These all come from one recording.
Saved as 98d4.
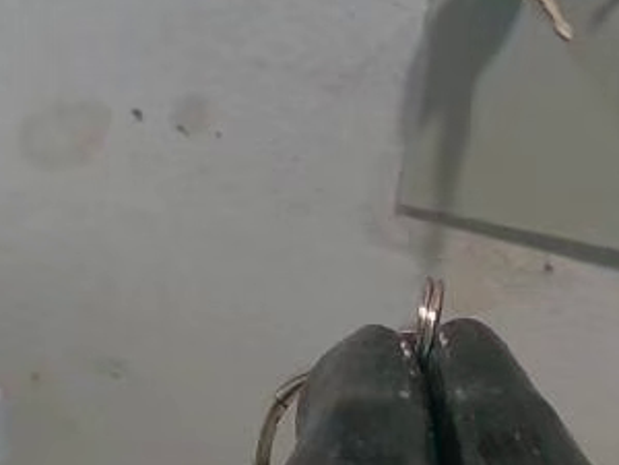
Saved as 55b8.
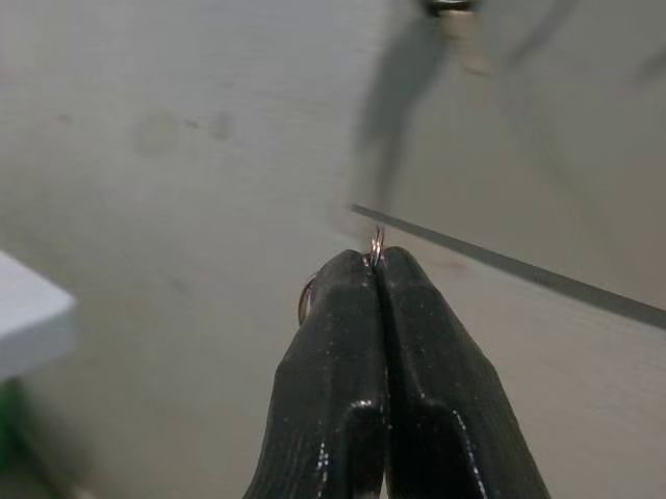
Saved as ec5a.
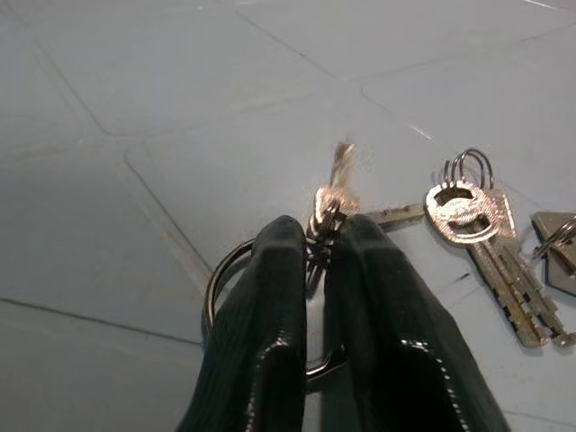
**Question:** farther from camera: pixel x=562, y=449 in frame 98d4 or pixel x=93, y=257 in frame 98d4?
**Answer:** Pixel x=93, y=257 in frame 98d4.

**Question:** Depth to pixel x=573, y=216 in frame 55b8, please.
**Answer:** Pixel x=573, y=216 in frame 55b8 sits about 228 mm away.

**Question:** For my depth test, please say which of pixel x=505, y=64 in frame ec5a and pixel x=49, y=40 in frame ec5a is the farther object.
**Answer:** Pixel x=505, y=64 in frame ec5a is the farther one.

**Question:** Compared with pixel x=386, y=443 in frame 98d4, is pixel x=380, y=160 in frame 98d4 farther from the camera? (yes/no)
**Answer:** Yes

